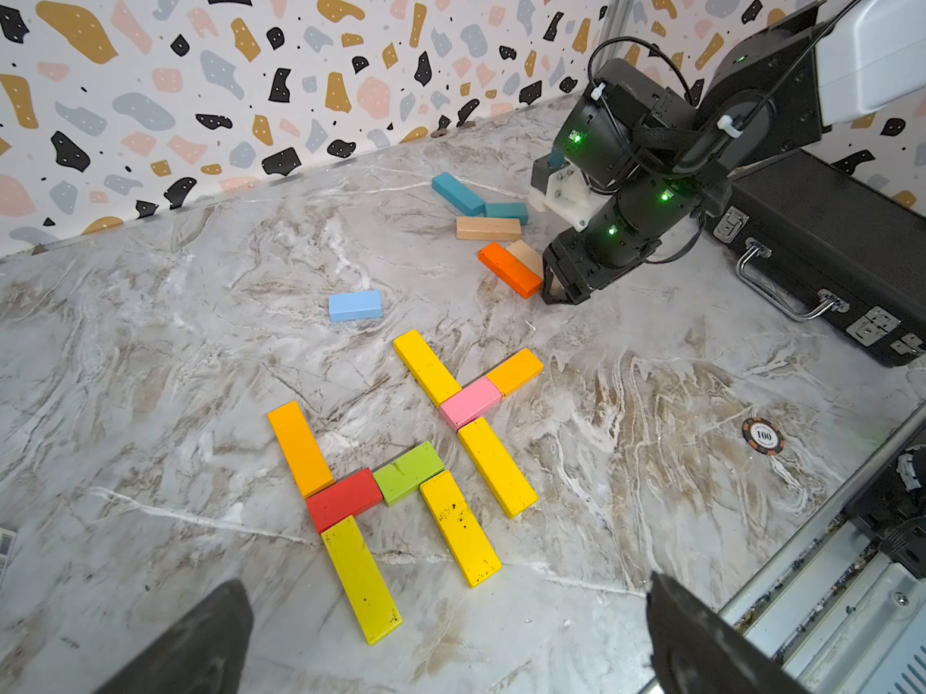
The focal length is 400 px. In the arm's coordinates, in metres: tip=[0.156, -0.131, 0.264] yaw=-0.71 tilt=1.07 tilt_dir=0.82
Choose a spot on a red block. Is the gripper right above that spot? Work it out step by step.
Red block: pixel (352, 496)
Where the gripper would land: (422, 644)
Gap right in the image ~ -0.065 m
Gap up in the image ~ 0.100 m
Image right, in the arm's axes = (cos(yaw), sin(yaw)) = (cos(-0.71), sin(-0.71)) = (0.758, -0.652)
Image up, in the arm's axes = (-sin(yaw), cos(yaw)) = (0.652, 0.758)
Move = gap right * image right + gap up * image up = -0.065 * (0.758, -0.652) + 0.100 * (0.652, 0.758) = (0.016, 0.118) m
New position = tip + move = (0.156, -0.131) + (0.016, 0.118) = (0.172, -0.013) m
Distance to move = sqrt(0.016**2 + 0.118**2) = 0.119 m
Lined up (within 0.02 m)? 0.119 >= 0.02, so no
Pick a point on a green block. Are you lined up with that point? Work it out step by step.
Green block: pixel (415, 467)
Where the gripper would land: (422, 644)
Gap right in the image ~ -0.011 m
Gap up in the image ~ 0.126 m
Image right, in the arm's axes = (cos(yaw), sin(yaw)) = (cos(-0.71), sin(-0.71)) = (0.758, -0.652)
Image up, in the arm's axes = (-sin(yaw), cos(yaw)) = (0.652, 0.758)
Move = gap right * image right + gap up * image up = -0.011 * (0.758, -0.652) + 0.126 * (0.652, 0.758) = (0.074, 0.103) m
New position = tip + move = (0.156, -0.131) + (0.074, 0.103) = (0.230, -0.028) m
Distance to move = sqrt(0.074**2 + 0.103**2) = 0.127 m
Lined up (within 0.02 m)? 0.127 >= 0.02, so no
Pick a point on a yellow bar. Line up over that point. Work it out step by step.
Yellow bar: pixel (372, 603)
Where the gripper would land: (422, 644)
Gap right in the image ~ -0.039 m
Gap up in the image ~ 0.024 m
Image right, in the arm's axes = (cos(yaw), sin(yaw)) = (cos(-0.71), sin(-0.71)) = (0.758, -0.652)
Image up, in the arm's axes = (-sin(yaw), cos(yaw)) = (0.652, 0.758)
Move = gap right * image right + gap up * image up = -0.039 * (0.758, -0.652) + 0.024 * (0.652, 0.758) = (-0.014, 0.044) m
New position = tip + move = (0.156, -0.131) + (-0.014, 0.044) = (0.142, -0.087) m
Distance to move = sqrt((-0.014)**2 + 0.044**2) = 0.046 m
Lined up to begin with (within 0.02 m)? 0.046 >= 0.02, so no
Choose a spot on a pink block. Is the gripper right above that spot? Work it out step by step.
Pink block: pixel (479, 397)
Where the gripper would land: (422, 644)
Gap right in the image ~ 0.050 m
Gap up in the image ~ 0.196 m
Image right, in the arm's axes = (cos(yaw), sin(yaw)) = (cos(-0.71), sin(-0.71)) = (0.758, -0.652)
Image up, in the arm's axes = (-sin(yaw), cos(yaw)) = (0.652, 0.758)
Move = gap right * image right + gap up * image up = 0.050 * (0.758, -0.652) + 0.196 * (0.652, 0.758) = (0.166, 0.116) m
New position = tip + move = (0.156, -0.131) + (0.166, 0.116) = (0.322, -0.015) m
Distance to move = sqrt(0.166**2 + 0.116**2) = 0.203 m
Lined up (within 0.02 m)? 0.203 >= 0.02, so no
